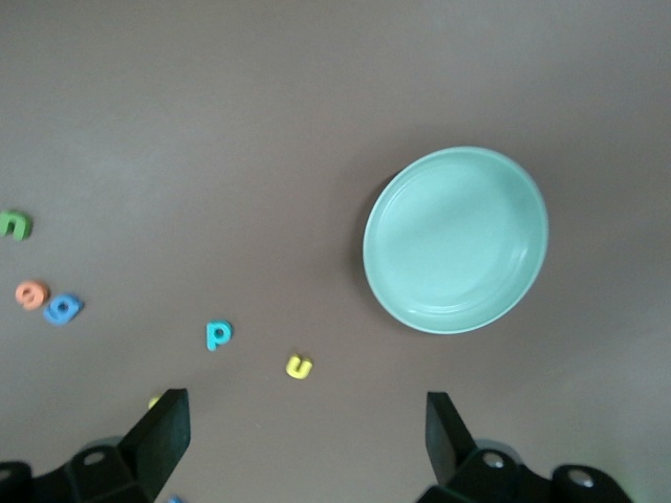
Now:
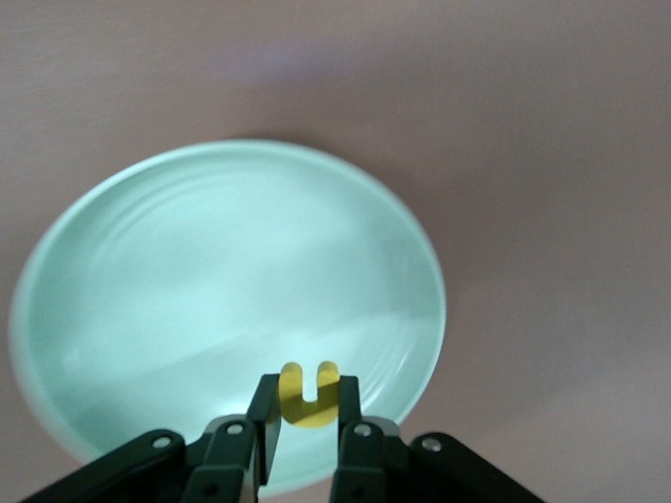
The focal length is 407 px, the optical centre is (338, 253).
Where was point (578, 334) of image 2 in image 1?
[623, 244]
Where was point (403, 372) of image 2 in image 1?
[528, 258]
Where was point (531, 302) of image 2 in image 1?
[592, 224]
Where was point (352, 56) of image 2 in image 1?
[498, 108]
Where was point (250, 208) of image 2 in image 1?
[456, 176]
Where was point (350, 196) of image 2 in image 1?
[502, 167]
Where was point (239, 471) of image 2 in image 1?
on the gripper
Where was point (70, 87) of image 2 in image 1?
[390, 130]
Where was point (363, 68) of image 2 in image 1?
[503, 113]
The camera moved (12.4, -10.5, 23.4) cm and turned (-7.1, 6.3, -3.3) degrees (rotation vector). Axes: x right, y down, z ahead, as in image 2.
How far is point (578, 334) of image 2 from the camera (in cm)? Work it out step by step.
Match in image 1: (623, 244)
Lens distortion: small
Without the rotation = (623, 244) rotated by (7.1, -6.3, 3.3) degrees = (564, 210)
Shift in y = 210 − 334 = -124 px
Pixels from centre = 210 − 253 = -43 px
Depth = (focal length × move down − pixels from centre × move ahead) / shift = (407 × (-10.5) − (-43) × 23.4) / (-124) = (-4273.5 − (-1006.2)) / (-124) = -3267.3 / (-124) = 26.3 cm
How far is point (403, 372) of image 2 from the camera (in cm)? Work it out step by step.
Match in image 1: (528, 258)
Lens distortion: small
Without the rotation = (528, 258) rotated by (7.1, -6.3, 3.3) degrees = (477, 218)
Shift in y = 218 − 372 = -154 px
Pixels from centre = 218 − 253 = -35 px
Depth = (focal length × move down − pixels from centre × move ahead) / shift = (407 × (-10.5) − (-35) × 23.4) / (-154) = (-4273.5 − (-819)) / (-154) = -3454.5 / (-154) = 22.4 cm
